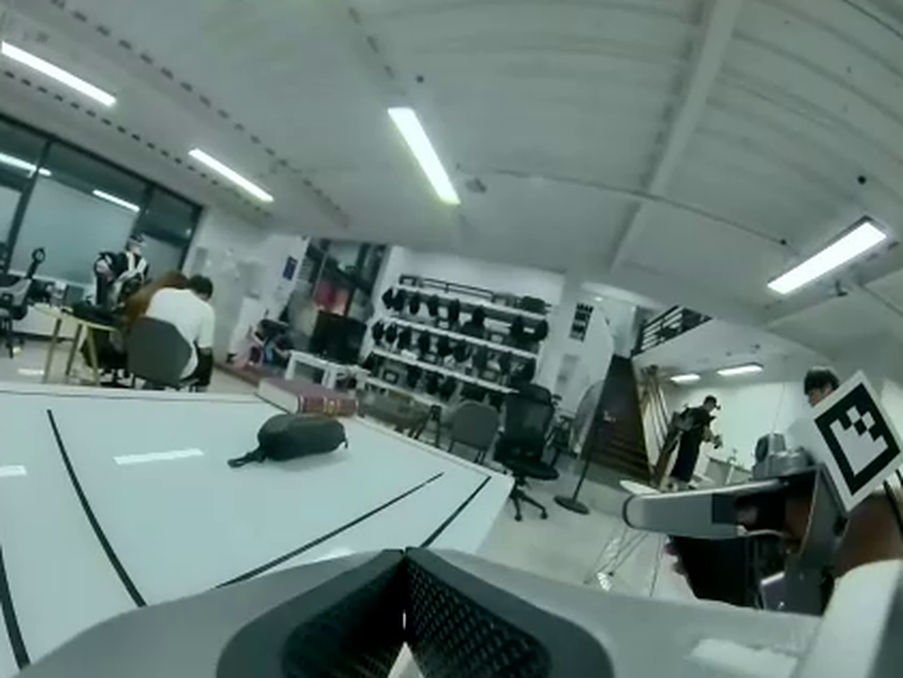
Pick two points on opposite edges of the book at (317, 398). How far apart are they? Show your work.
Real span ~ 24.5 cm
Edges: (257, 392), (356, 402)
Apparent span = sqrt((356 - 257)**2 + (402 - 392)**2) = 100 px
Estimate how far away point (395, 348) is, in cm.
386.4
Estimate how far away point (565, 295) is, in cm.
362.8
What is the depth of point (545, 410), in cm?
294.9
